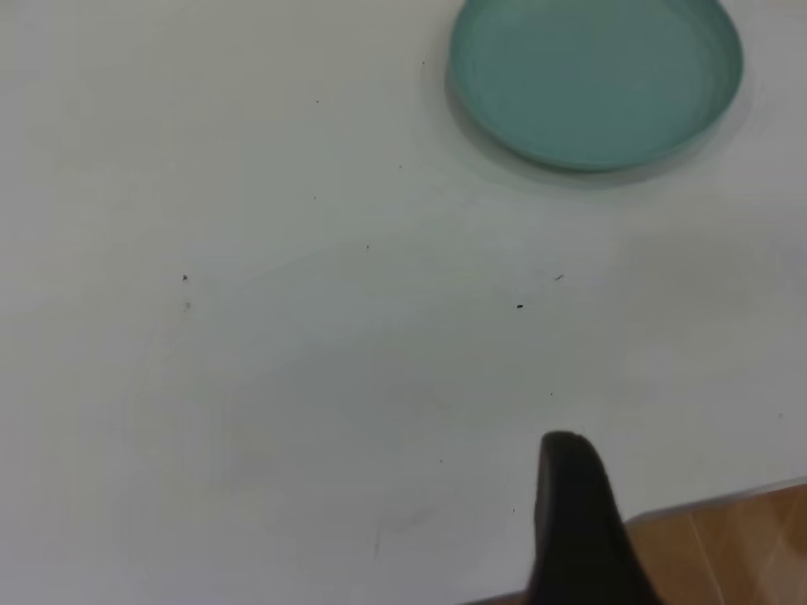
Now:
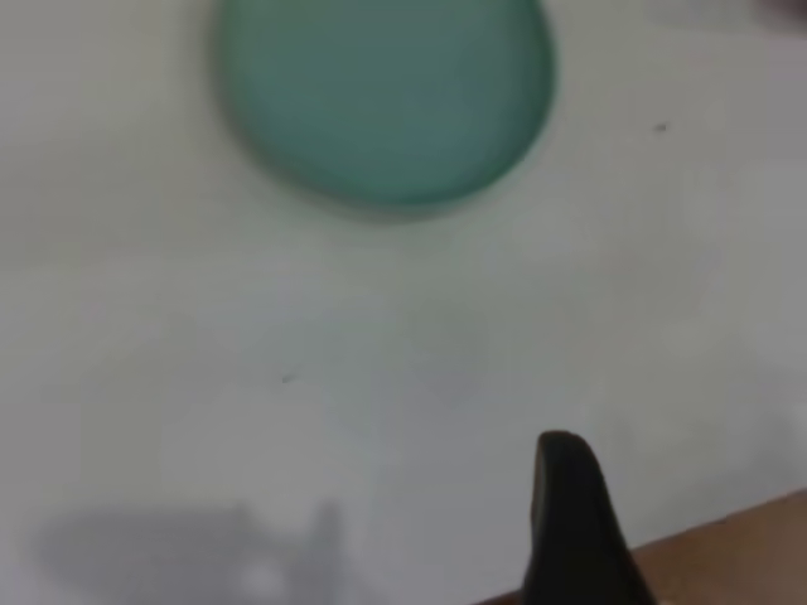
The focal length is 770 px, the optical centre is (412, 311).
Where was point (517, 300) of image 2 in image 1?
[724, 238]
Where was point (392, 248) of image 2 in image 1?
[599, 203]
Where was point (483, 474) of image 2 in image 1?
[704, 386]
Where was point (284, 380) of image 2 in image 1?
[510, 308]
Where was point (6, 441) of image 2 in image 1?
[300, 353]
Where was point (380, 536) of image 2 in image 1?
[605, 435]
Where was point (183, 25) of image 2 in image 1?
[422, 64]
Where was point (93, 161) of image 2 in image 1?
[360, 161]
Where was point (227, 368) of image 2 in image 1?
[463, 300]
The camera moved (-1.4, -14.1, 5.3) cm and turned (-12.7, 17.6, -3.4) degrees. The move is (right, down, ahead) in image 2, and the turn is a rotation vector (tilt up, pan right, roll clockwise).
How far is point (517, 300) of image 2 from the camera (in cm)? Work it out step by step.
In image 1: (724, 238)
Lens distortion: small
Without the rotation = (724, 238) rotated by (12.7, -17.6, 3.4) degrees = (487, 82)
Disparity in y = 82 - 300 = -218 px
Pixels from centre = 82 - 311 = -229 px
Depth = (focal length · move down - pixels from centre · move ahead) / disparity = (770 · (-14.1) - (-229) · 5.3) / (-218) = (-10857 - (-1213.7)) / (-218) = -9643.3 / (-218) = 44.2 cm
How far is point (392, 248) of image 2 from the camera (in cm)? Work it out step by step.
In image 1: (599, 203)
Lens distortion: small
Without the rotation = (599, 203) rotated by (12.7, -17.6, 3.4) degrees = (373, 30)
Disparity in y = 30 - 248 = -218 px
Pixels from centre = 30 - 311 = -281 px
Depth = (focal length · move down - pixels from centre · move ahead) / disparity = (770 · (-14.1) - (-281) · 5.3) / (-218) = (-10857 - (-1489.3)) / (-218) = -9367.7 / (-218) = 43.0 cm
